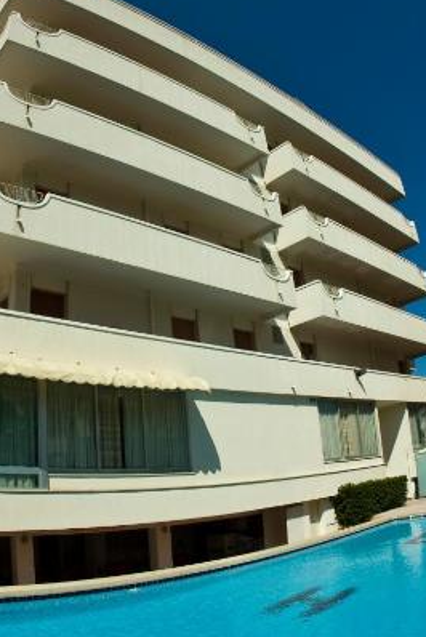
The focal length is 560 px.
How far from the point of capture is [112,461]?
1583cm

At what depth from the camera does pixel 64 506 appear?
46.7ft

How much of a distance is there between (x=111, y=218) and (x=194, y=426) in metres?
7.17

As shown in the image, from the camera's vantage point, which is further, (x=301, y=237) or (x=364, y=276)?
(x=364, y=276)

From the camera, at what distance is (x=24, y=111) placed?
16.6 metres

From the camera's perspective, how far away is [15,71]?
60.8 feet

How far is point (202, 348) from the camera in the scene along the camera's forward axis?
19.0 m

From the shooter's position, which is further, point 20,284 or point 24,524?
point 20,284

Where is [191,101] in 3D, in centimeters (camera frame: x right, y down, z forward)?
(-91, -867, 2233)

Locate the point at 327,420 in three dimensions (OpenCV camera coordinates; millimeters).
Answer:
(4804, 4336, 24844)

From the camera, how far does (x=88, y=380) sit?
14096mm

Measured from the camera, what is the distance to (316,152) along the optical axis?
32.3 m

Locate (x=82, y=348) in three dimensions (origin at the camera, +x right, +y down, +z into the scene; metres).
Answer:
(-3.72, 0.84, 15.63)

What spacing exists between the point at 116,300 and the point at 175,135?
8141mm

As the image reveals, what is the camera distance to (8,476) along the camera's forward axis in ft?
44.1

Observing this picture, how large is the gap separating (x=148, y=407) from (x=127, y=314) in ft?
12.7

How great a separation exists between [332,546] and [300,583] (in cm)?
613

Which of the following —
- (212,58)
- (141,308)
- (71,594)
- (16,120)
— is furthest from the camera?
(212,58)

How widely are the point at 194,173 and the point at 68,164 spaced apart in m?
4.94

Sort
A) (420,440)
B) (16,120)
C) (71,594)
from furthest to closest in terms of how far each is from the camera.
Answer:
(420,440) → (16,120) → (71,594)

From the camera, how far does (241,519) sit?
23.2m

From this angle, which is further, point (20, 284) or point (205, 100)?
point (205, 100)

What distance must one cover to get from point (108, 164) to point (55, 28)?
678 centimetres
